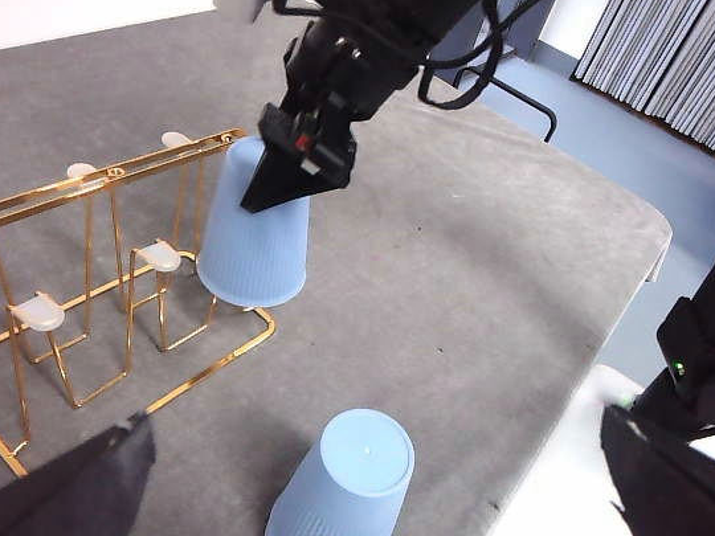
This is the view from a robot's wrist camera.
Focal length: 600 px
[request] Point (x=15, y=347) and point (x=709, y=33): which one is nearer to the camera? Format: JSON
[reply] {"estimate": "point (x=15, y=347)"}
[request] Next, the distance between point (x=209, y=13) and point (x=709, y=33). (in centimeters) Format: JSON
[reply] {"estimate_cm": 288.3}
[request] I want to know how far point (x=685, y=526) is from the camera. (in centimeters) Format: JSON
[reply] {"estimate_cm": 9.1}
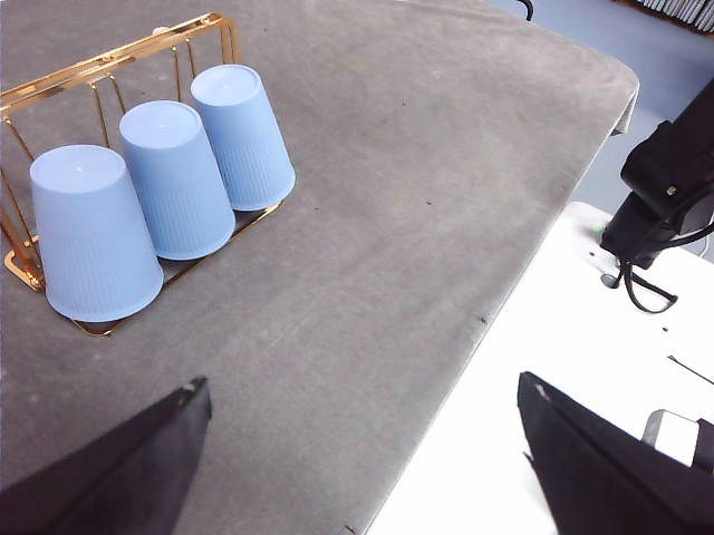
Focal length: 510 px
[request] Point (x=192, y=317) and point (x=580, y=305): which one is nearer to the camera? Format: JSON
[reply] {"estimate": "point (x=192, y=317)"}
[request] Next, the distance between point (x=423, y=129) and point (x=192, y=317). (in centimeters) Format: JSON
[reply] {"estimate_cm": 38.6}
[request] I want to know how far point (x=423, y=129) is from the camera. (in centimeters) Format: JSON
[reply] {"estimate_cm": 66.2}
